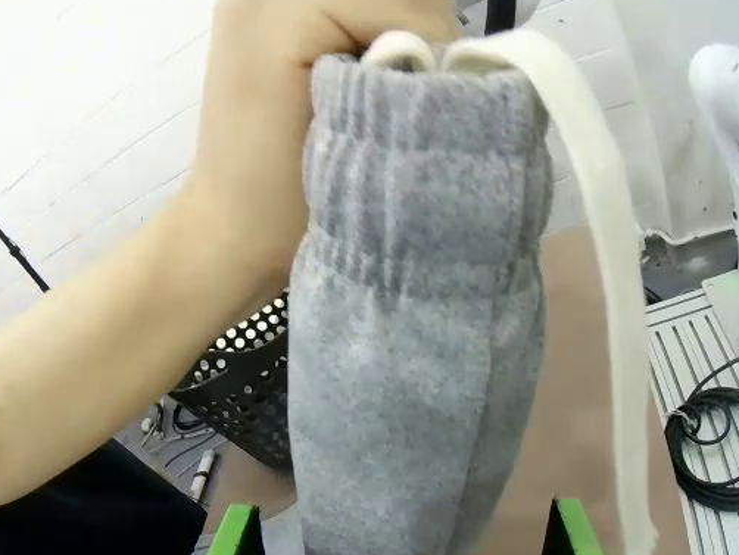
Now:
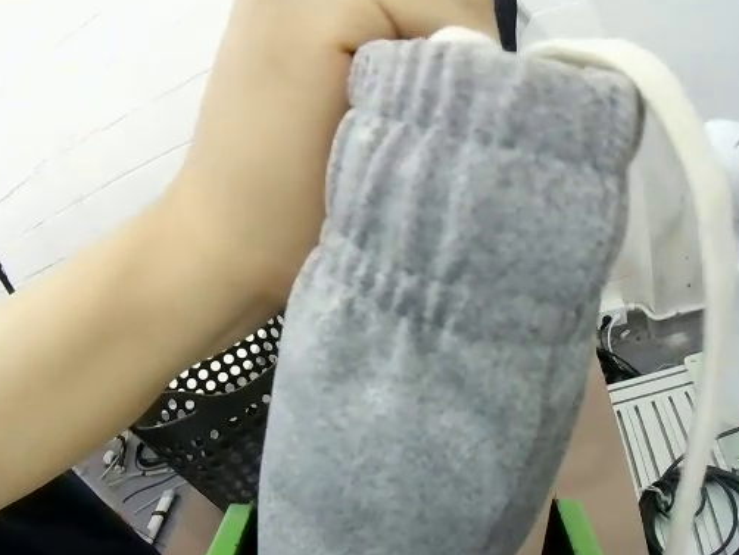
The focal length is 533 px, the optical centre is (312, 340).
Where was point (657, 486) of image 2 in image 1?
[682, 410]
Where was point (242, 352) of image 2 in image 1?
[267, 308]
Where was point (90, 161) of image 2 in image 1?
[96, 136]
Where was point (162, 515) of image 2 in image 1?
[204, 476]
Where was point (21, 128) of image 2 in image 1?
[23, 113]
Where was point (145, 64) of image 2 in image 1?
[139, 35]
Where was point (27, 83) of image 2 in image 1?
[24, 68]
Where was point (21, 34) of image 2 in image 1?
[11, 22]
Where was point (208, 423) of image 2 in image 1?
[240, 379]
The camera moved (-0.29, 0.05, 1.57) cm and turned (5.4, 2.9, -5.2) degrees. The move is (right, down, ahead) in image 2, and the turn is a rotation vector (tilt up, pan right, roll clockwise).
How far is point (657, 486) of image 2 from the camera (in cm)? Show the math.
Same point in image 1: (682, 410)
Lens distortion: too large to triangulate
Depth by eye ≈ 55.0 cm
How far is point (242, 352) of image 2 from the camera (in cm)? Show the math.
Same point in image 1: (267, 308)
Lens distortion: small
Corrected for the turn = (267, 308) rotated by (-5.4, -2.9, 5.2) degrees = (241, 353)
Disparity in x = 241 − 242 = -1 px, too small to triangulate
Depth by eye ≈ 73.1 cm
